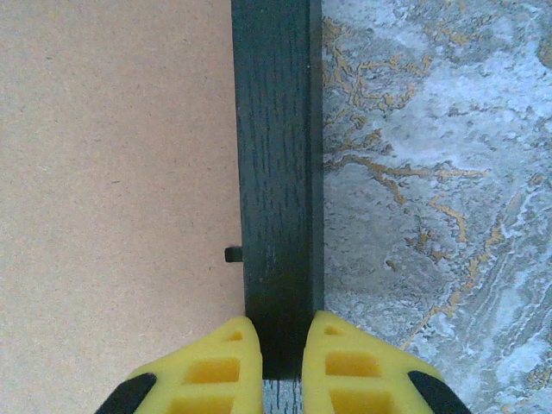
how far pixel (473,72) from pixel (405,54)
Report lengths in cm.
1.8
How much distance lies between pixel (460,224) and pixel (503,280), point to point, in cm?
2.1
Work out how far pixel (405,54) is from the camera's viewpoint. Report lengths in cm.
9.3
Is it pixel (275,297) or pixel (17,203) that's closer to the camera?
pixel (275,297)
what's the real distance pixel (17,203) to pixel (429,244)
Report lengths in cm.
15.7
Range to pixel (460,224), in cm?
9.7
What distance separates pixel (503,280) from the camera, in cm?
9.7
